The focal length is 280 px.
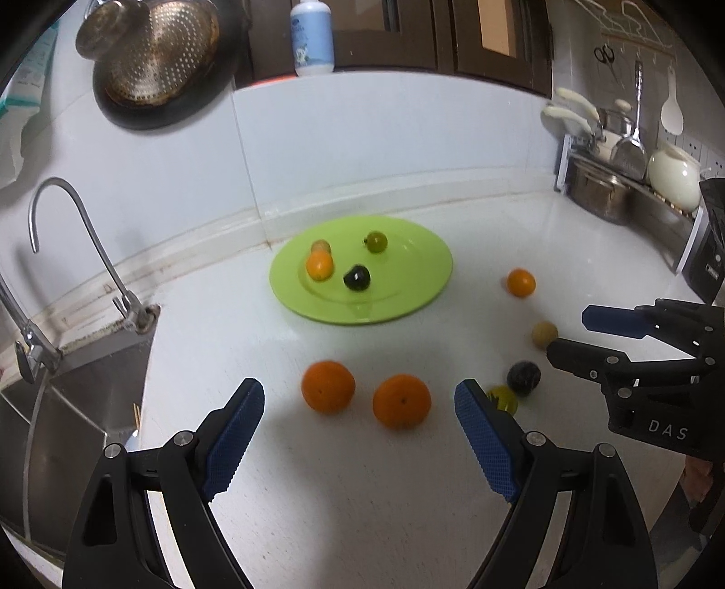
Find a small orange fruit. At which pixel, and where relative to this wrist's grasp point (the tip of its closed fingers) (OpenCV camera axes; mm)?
[520, 282], offset (178, -62, 139)

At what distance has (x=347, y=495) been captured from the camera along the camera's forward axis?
158 millimetres

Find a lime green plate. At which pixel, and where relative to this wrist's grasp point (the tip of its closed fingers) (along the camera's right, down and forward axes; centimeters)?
(421,290), offset (6.4, -5.2, 15.2)

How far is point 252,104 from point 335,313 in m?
0.30

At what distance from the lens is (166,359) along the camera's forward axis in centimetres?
25.8

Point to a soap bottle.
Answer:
[313,36]

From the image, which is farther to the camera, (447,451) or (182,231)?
(182,231)

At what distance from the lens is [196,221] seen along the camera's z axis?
358 millimetres

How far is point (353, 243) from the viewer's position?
379mm

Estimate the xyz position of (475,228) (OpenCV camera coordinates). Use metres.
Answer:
(0.185, -0.126, 0.406)

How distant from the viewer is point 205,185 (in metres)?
0.33

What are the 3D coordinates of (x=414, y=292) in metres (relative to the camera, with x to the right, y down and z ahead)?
(0.057, -0.015, 0.283)

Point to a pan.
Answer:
(153, 59)

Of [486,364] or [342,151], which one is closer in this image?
[486,364]

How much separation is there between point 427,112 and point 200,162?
360 mm

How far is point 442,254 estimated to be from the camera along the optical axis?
1.058 ft

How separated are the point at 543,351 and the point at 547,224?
0.32 meters

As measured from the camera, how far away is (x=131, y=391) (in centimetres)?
23.2

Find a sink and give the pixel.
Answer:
(68,389)

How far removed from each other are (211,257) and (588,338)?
52.1 centimetres

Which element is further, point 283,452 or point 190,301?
point 190,301

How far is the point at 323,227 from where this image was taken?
1.291ft

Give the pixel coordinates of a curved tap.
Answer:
(95,238)
